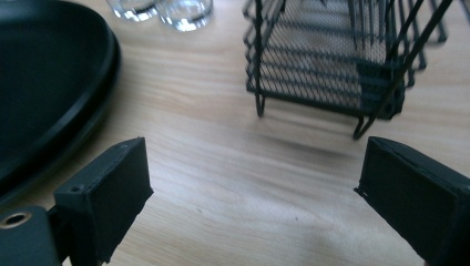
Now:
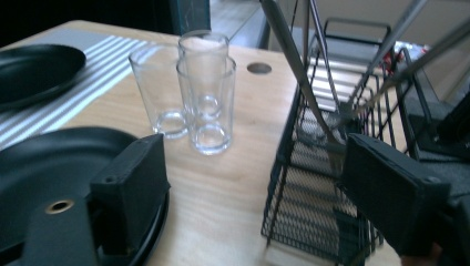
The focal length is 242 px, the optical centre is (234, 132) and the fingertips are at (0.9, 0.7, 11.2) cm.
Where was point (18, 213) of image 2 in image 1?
out of view
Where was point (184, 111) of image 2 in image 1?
out of view
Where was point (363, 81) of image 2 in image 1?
out of view
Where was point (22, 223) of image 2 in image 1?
out of view
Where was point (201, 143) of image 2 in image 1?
[173, 19]
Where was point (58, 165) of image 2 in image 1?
out of view
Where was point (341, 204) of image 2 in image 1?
[363, 50]
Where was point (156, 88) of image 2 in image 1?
out of view
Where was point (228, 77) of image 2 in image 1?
out of view
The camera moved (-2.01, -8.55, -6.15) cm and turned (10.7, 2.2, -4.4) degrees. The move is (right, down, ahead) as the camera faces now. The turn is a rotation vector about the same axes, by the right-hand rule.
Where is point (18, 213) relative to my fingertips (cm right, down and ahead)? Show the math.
In image 1: out of view, so can't triangulate
Depth by eye ≈ 23.3 cm
Right of the camera ≈ -21.0 cm
Down from the camera ≈ 7.9 cm
Offset = (right, down, depth) − fingertips = (-21.0, 7.9, 23.3) − (0.9, 0.7, 11.2) = (-21.9, 7.2, 12.1) cm
Between the fingers? no
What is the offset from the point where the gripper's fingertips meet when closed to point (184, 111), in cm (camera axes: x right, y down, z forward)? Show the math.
In image 1: out of view, so can't triangulate
Depth by eye ≈ 28.0 cm
Right of the camera = (x − centre x) × depth ÷ focal length = (184 − 234) × 28.0 ÷ 242 = -5.8 cm
Down from the camera = (y − centre y) × depth ÷ focal length = (111 − 132) × 28.0 ÷ 242 = -2.4 cm
Offset = (right, down, depth) − fingertips = (-5.8, -2.4, 28.0) − (0.9, 0.7, 11.2) = (-6.7, -3.1, 16.8) cm
Between the fingers? no
